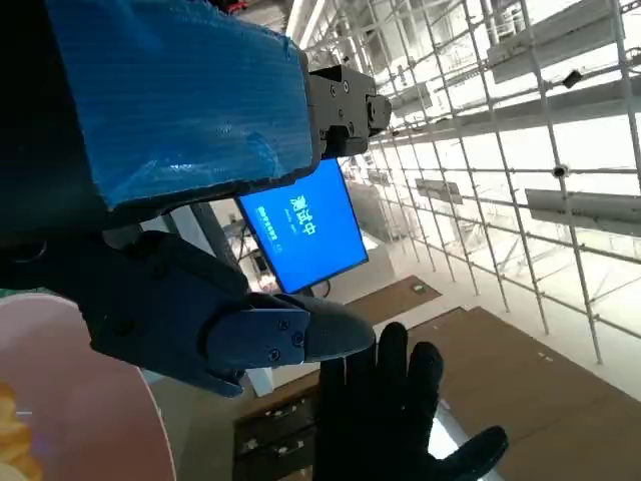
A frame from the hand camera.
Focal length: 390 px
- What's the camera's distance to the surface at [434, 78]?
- 3.49 metres.
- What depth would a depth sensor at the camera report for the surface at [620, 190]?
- 2.33 metres.
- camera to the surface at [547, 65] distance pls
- 2.42 metres.
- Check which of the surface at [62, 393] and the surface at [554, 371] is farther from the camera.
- The surface at [554, 371].
